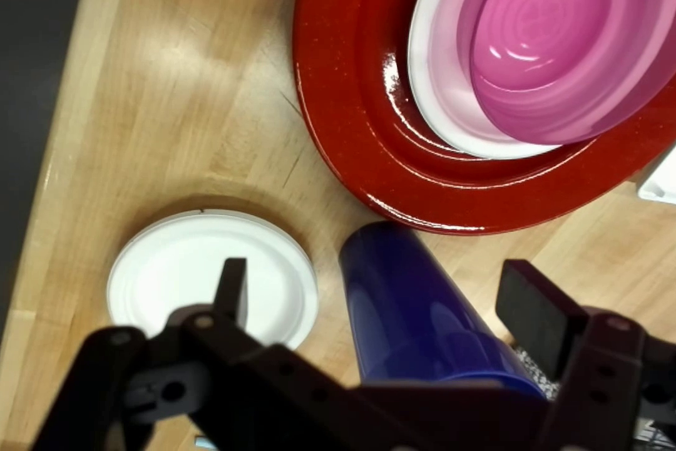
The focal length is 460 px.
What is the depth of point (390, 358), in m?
0.23
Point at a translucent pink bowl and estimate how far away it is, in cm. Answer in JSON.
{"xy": [568, 61], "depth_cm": 27.7}
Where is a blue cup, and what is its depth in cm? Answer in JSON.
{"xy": [424, 339], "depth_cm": 22.8}
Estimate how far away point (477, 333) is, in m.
0.23
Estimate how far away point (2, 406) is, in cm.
40.7
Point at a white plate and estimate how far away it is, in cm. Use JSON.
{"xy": [168, 267], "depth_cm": 33.1}
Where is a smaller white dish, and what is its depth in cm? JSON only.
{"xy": [446, 101], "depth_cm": 27.6}
